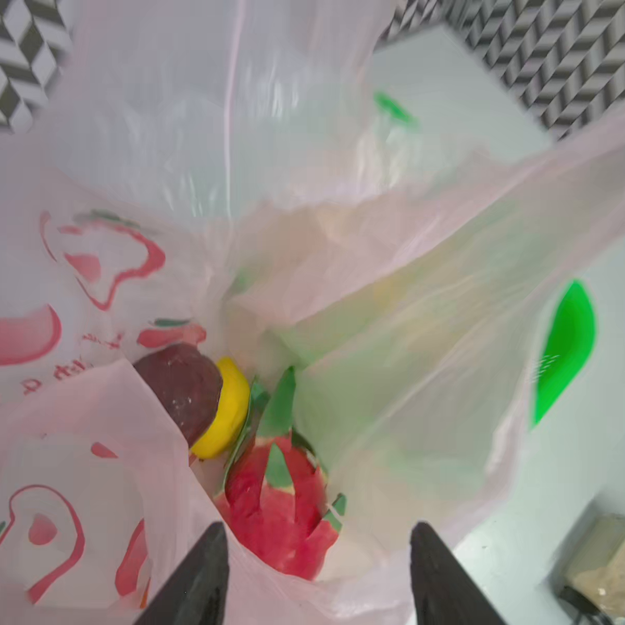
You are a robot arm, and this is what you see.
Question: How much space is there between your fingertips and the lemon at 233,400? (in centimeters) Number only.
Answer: 22.9

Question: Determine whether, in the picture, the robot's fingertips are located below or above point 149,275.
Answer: below

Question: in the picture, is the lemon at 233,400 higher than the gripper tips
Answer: yes

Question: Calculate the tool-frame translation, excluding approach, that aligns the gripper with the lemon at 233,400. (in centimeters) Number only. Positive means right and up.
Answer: (-6.5, -9.6)

